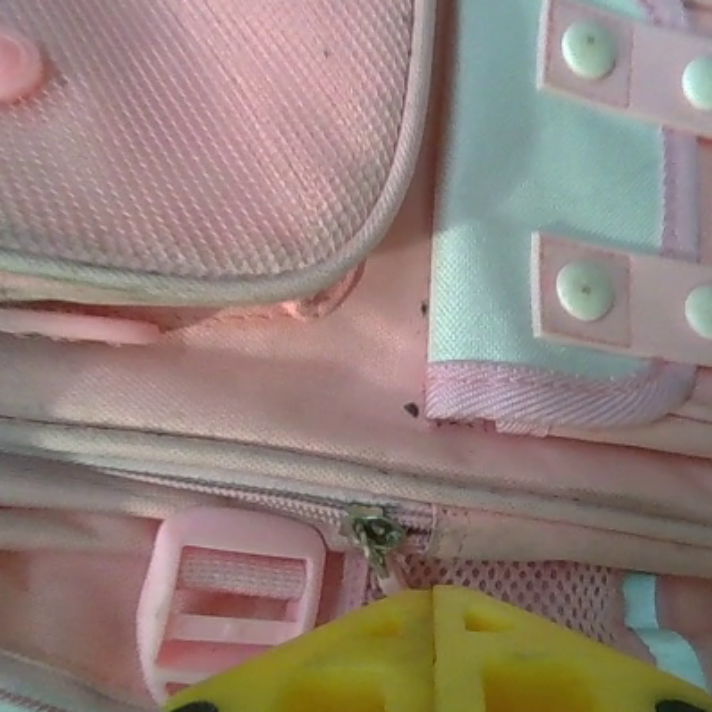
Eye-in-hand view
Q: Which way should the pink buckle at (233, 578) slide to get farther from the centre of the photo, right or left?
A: left
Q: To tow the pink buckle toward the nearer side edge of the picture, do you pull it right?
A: no
